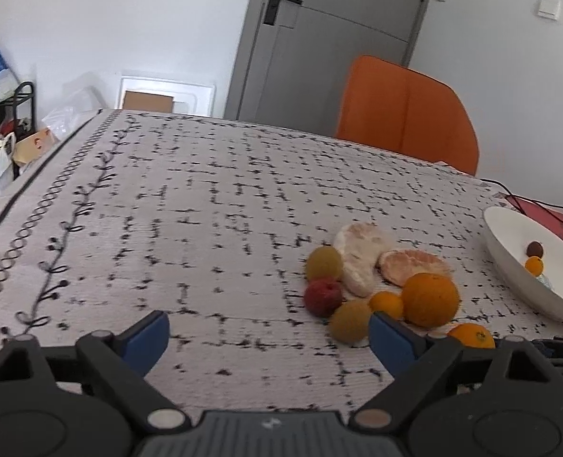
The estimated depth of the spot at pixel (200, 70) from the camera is 60.9 inches.
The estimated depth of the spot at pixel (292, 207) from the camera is 12.6 inches.
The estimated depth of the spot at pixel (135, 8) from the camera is 51.5 inches.
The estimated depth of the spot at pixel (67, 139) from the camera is 13.7 inches.
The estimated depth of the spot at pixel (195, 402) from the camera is 5.8 inches.
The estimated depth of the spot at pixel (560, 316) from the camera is 10.3 inches.
